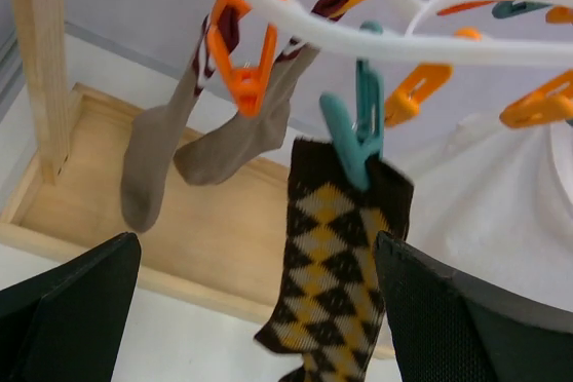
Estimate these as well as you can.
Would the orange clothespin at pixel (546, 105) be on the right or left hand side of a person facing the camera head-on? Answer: Left.
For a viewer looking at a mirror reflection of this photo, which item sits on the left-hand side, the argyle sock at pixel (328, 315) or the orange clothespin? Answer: The orange clothespin.
